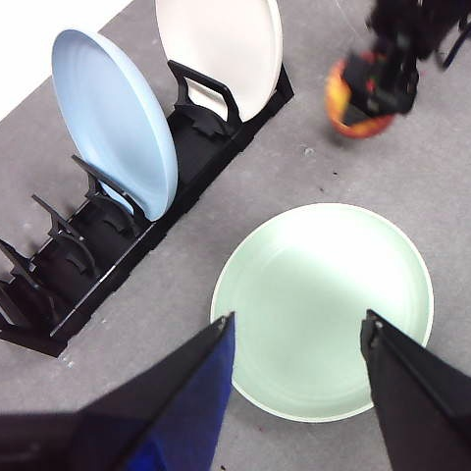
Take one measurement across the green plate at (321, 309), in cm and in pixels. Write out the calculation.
Physical size: about 19.9 cm
Opposite edges: (244, 397), (392, 225)
Apparent size = sqrt((392 - 244)^2 + (397 - 225)^2) = 227 px
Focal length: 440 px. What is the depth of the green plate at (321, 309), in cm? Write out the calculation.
Depth = focal length * physical size / apparent size = 440 * 19.9 / 227 = 38.6 cm
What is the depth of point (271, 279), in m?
0.441
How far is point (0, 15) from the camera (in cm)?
62.1
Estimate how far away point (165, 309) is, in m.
0.458
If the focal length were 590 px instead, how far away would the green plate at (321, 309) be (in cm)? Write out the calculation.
Depth = focal length * physical size / apparent size = 590 * 19.9 / 227 = 51.7 cm
